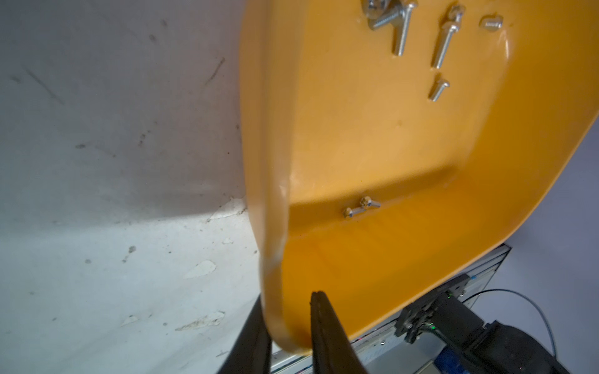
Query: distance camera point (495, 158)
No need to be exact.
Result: 19 centimetres
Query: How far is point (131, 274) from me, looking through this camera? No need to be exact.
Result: 11 centimetres
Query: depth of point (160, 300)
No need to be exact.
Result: 12 centimetres
